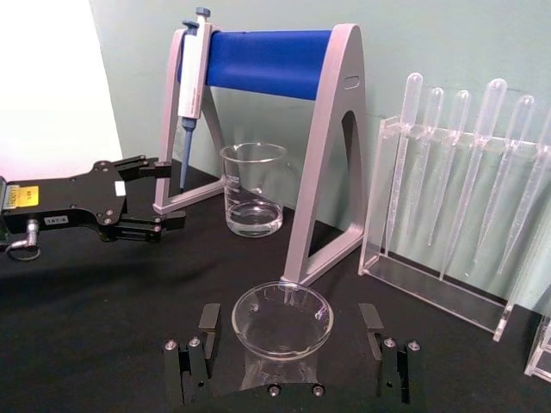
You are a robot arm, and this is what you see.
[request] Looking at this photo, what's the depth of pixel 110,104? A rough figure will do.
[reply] approx. 956 millimeters
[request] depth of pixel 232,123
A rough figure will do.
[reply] approx. 610 millimeters
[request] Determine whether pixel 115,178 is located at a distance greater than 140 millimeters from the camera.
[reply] yep
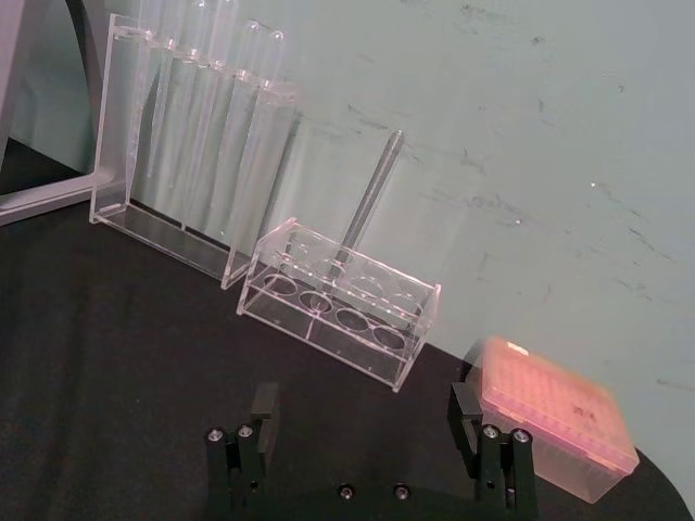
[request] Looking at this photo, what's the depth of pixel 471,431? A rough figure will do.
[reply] approx. 142 millimeters
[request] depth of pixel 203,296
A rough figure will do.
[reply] approx. 372 millimeters
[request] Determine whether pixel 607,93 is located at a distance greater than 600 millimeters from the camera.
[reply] nope
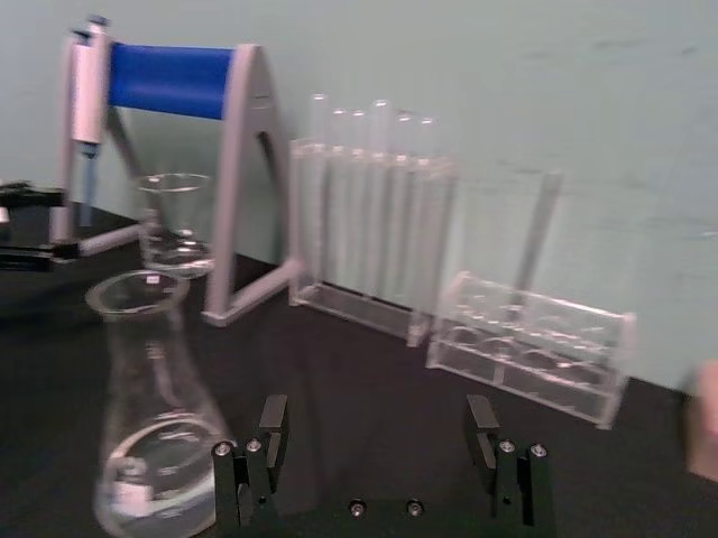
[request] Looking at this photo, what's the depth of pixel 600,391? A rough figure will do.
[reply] approx. 375 millimeters
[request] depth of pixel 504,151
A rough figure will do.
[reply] approx. 407 millimeters
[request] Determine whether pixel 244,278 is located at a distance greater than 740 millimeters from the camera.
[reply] nope
